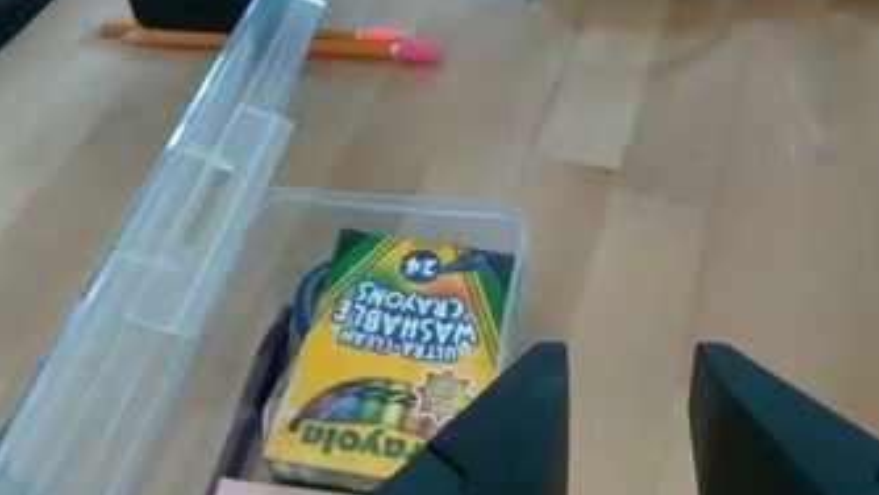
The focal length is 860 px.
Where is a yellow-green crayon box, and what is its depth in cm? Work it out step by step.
Pixel: (398, 359)
Endpoints: (351, 488), (441, 243)
Apparent size = sqrt((441 - 351)**2 + (488 - 243)**2) = 261 px
Real size ~ 9.9 cm
Depth = focal length * real size / apparent size = 860 * 9.9 / 261 = 32.6 cm
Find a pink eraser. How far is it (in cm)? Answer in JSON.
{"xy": [417, 51], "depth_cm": 48.3}
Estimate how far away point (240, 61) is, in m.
0.250
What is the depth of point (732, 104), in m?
0.450
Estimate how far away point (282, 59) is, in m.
0.255
